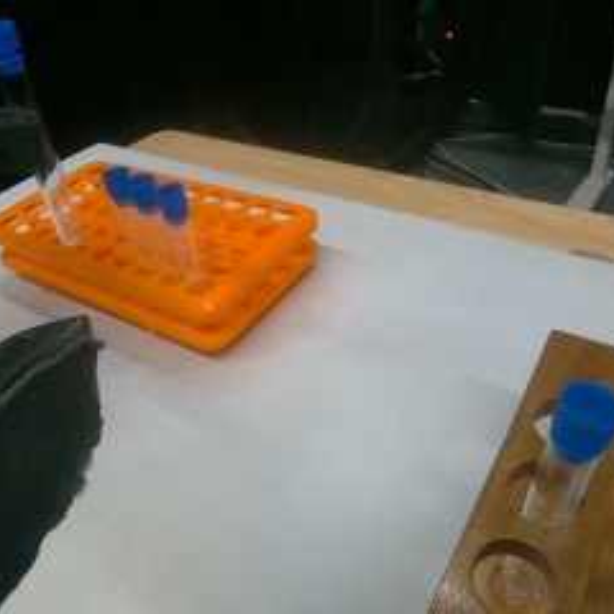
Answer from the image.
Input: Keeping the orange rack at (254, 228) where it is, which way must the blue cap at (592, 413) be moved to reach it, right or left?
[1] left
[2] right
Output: 1
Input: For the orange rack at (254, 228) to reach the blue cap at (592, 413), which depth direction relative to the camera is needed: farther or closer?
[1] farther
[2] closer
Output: 2
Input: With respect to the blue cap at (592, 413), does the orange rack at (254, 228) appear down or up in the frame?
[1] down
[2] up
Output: 2
